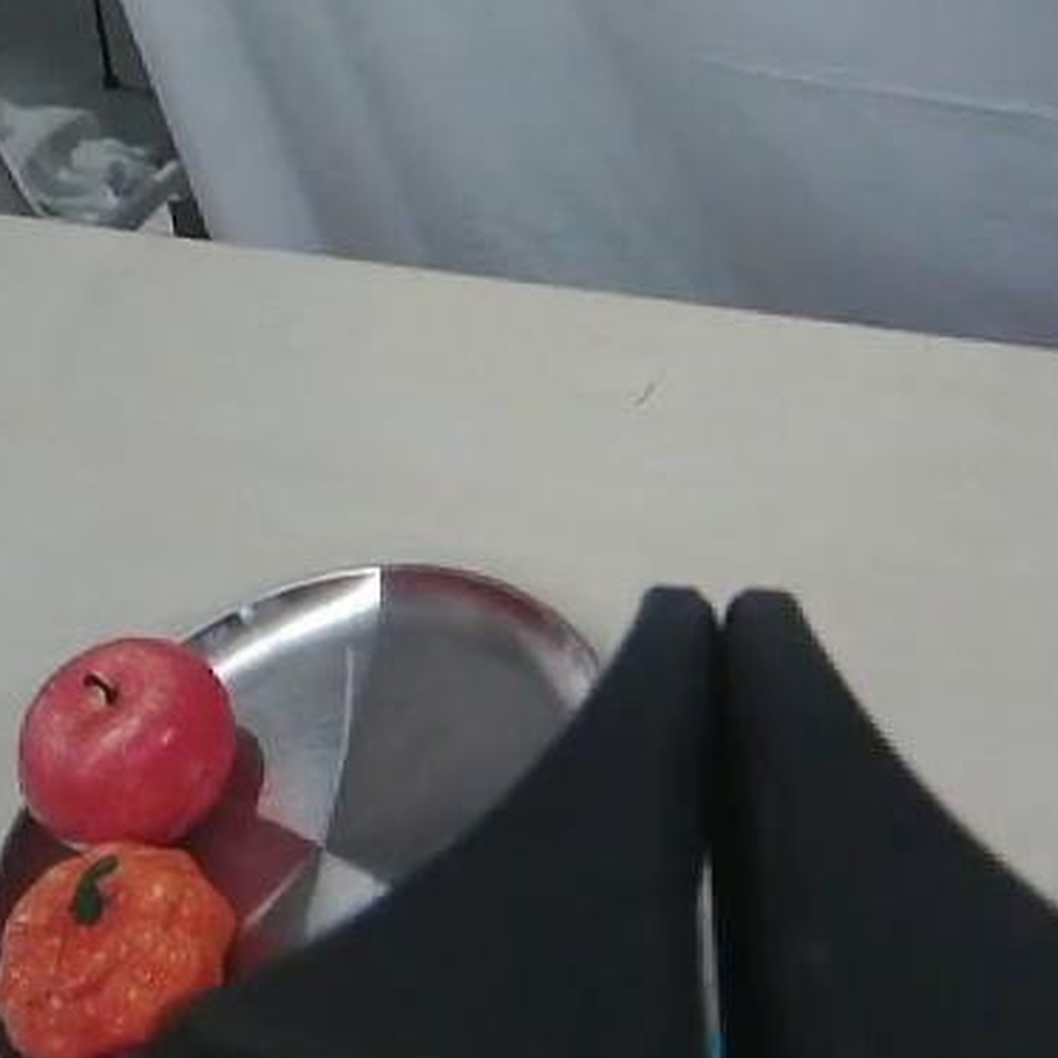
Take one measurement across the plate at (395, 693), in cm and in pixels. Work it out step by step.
Actual span ≈ 16.2 cm
Edges: (226, 796), (574, 630)
Span in pixels = √((574 - 226)² + (796 - 630)²) = 386 px
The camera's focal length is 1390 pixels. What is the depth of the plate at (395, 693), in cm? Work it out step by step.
Depth = focal length × actual span / span in pixels = 1390 × 16.2 / 386 = 58.3 cm
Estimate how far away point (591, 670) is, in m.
0.600
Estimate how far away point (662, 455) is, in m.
0.710
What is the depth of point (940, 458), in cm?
68.1
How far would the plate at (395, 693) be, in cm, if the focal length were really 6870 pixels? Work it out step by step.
Depth = focal length × actual span / span in pixels = 6870 × 16.2 / 386 = 288.3 cm
